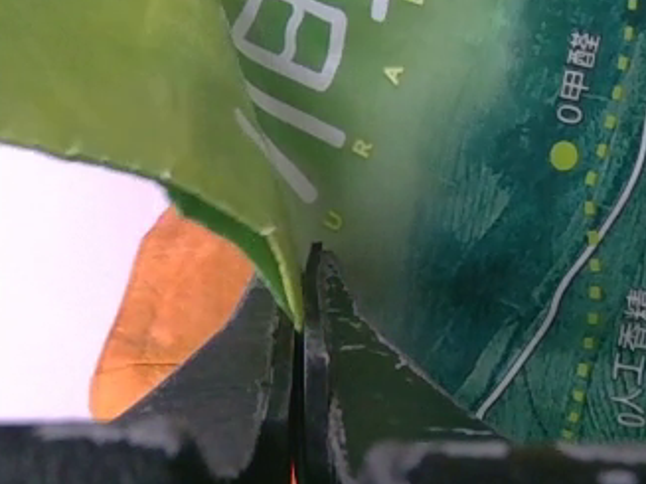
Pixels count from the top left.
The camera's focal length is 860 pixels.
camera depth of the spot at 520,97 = 6.0 inches
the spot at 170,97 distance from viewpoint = 4.7 inches
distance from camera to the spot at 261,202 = 4.9 inches
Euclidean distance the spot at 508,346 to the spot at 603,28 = 2.4 inches
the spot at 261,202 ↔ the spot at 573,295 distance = 2.8 inches
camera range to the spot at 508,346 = 6.4 inches
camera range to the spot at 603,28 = 6.0 inches
